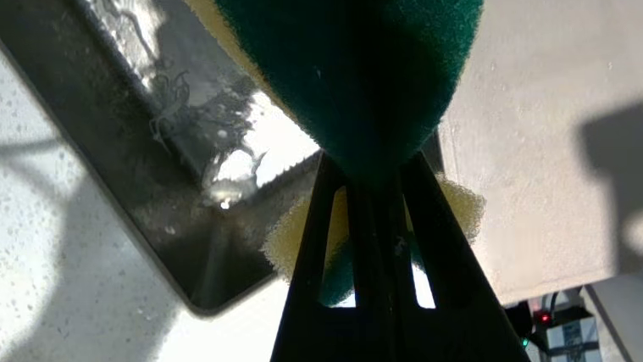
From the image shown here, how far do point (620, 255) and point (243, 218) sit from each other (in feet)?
1.11

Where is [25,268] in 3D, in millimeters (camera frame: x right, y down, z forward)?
(-191, 56, 356)

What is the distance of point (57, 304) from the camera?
363mm

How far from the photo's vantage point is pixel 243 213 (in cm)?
56.6

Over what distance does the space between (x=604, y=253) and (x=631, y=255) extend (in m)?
0.02

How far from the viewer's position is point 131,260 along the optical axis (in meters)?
0.36

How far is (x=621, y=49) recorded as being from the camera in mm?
378

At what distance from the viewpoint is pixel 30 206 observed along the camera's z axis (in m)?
0.35

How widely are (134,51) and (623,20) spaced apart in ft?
1.36

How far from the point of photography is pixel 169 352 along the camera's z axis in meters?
0.38

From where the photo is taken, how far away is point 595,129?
384 millimetres

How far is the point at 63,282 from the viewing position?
1.184 feet

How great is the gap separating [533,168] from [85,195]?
301 millimetres

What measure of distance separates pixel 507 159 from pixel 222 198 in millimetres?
295

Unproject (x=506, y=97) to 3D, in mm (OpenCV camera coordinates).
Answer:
(126, -57, 372)

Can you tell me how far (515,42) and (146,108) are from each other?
341mm

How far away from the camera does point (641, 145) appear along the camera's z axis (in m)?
0.39

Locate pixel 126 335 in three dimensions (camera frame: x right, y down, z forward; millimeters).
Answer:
(-131, 103, 373)
